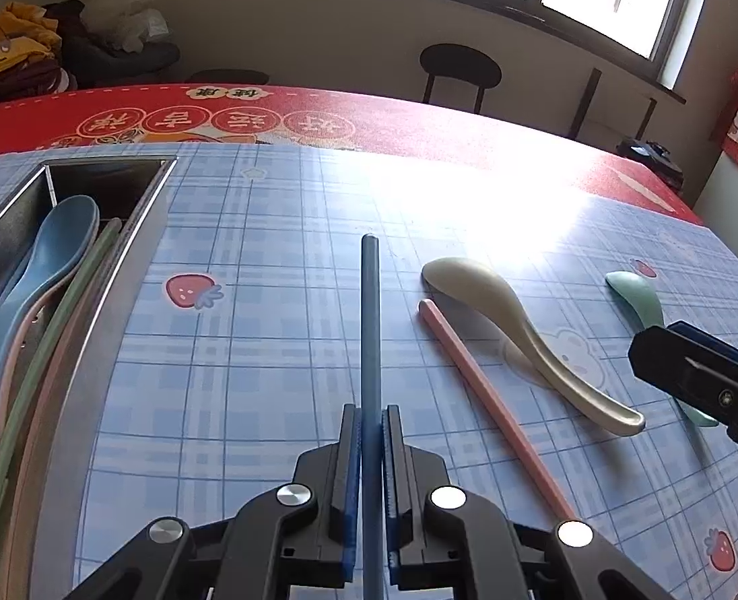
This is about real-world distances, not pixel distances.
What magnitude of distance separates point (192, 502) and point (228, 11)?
1.196 meters

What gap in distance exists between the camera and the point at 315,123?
0.382 m

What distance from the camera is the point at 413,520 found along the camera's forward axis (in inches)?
2.88

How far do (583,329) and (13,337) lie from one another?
0.947ft

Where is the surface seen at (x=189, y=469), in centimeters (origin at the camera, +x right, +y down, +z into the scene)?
(-6.2, 5.8, 12.5)

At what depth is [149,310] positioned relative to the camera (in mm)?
173

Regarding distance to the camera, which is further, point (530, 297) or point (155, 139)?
point (155, 139)

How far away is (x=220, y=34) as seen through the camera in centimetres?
92.5

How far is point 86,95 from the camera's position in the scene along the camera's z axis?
15.19 inches

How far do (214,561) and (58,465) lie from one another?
0.061m

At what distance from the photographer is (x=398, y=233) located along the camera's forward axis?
0.846ft

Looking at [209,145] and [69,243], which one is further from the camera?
[209,145]

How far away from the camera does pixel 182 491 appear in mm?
119

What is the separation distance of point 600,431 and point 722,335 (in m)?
0.218

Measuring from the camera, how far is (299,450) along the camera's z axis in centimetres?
14.1

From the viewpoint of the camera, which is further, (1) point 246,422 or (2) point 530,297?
(2) point 530,297

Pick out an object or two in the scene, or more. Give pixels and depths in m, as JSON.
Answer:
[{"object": "pink chopstick", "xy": [492, 406], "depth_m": 0.167}, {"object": "metal utensil tray", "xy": [129, 278], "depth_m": 0.159}, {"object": "green spoon", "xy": [635, 300], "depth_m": 0.240}, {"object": "cream spoon", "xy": [520, 333], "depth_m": 0.196}, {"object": "blue chopstick", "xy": [369, 333], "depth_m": 0.142}, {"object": "blue spoon", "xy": [36, 293], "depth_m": 0.137}]

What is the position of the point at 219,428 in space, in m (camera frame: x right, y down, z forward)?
(-0.055, 0.047, 0.140)
